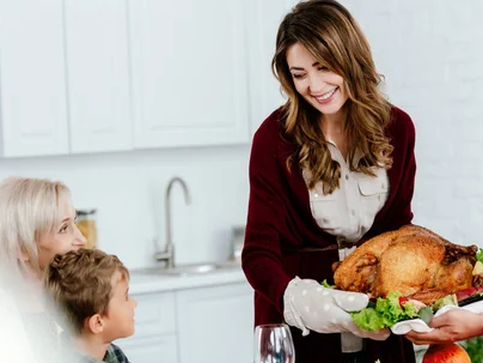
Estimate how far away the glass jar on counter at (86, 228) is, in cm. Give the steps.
Opposite edges: (86, 209), (87, 247)
Physical span ~ 18.4 cm
Apparent span = sqrt((87 - 86)**2 + (247 - 209)**2) = 38 px
Focal length ~ 1080 px
Distance from the camera = focal length * physical span / apparent span = 1080 * 18.4 / 38 = 522.9 cm
